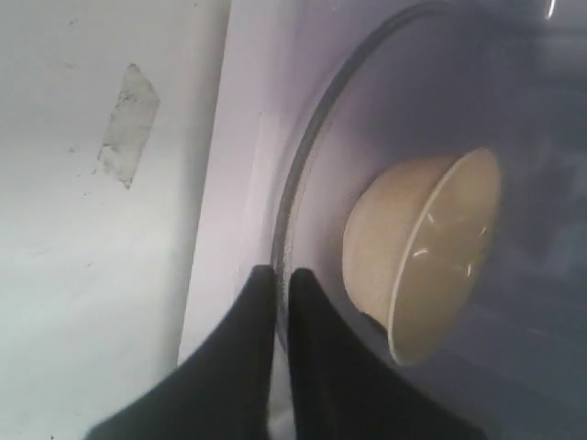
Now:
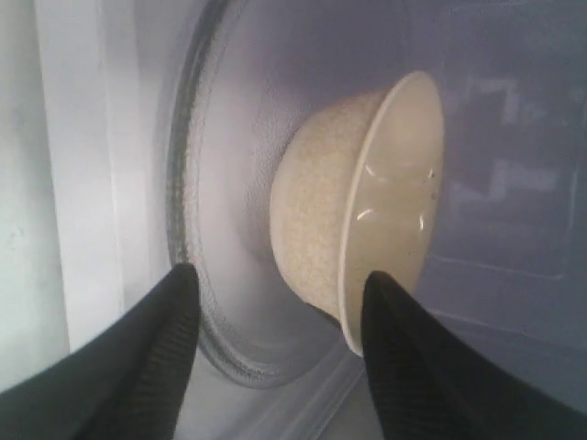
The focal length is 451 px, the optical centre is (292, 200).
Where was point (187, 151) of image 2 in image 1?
[296, 181]
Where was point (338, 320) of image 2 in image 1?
[386, 328]
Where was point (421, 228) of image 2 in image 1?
[468, 275]
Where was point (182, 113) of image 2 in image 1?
[299, 153]
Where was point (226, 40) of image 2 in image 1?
[338, 105]
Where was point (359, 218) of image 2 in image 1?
[415, 255]
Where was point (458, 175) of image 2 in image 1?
[515, 238]
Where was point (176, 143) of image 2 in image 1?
[290, 174]
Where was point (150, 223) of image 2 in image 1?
[263, 226]
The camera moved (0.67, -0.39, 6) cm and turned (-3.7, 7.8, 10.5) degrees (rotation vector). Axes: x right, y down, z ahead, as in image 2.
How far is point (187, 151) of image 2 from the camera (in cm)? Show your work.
Match in image 1: (296, 181)
Lens distortion: small
Corrected for the turn = (296, 181) rotated by (3.7, -7.8, -10.5) degrees = (228, 157)
Disparity in x = 228 − 187 = 41 px
Pixels from centre = 228 − 292 = -64 px
Depth = (focal length × move right − pixels from centre × move ahead) ÷ disparity = (451 × 0.67 − (-64) × 6) ÷ 41 = (302.17 − (-384)) ÷ 41 = 686.17 ÷ 41 = 16.7 cm
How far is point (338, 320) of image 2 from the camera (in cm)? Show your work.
Match in image 1: (386, 328)
Lens distortion: small
Corrected for the turn = (386, 328) rotated by (3.7, -7.8, -10.5) degrees = (341, 282)
Disparity in y = 282 − 320 = -38 px
Pixels from centre = 282 − 200 = 82 px
Depth = (focal length × move down − pixels from centre × move ahead) ÷ disparity = (451 × (-0.39) − 82 × 6) ÷ (-38) = (-175.89 − 492) ÷ (-38) = -667.89 ÷ (-38) = 17.6 cm
